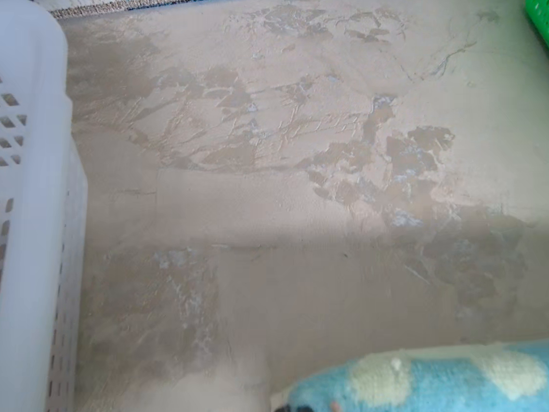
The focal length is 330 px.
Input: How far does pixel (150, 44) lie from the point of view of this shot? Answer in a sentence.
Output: Pixel (150, 44) is at a depth of 12.0 inches.
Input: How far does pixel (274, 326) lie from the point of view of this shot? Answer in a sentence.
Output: Pixel (274, 326) is at a depth of 8.3 inches.
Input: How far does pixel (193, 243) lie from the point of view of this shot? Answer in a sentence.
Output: Pixel (193, 243) is at a depth of 9.1 inches.
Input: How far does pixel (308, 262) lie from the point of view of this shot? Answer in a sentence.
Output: Pixel (308, 262) is at a depth of 8.9 inches.
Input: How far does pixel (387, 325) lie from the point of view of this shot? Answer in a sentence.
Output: Pixel (387, 325) is at a depth of 8.2 inches.
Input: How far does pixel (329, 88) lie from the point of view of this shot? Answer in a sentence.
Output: Pixel (329, 88) is at a depth of 11.2 inches.
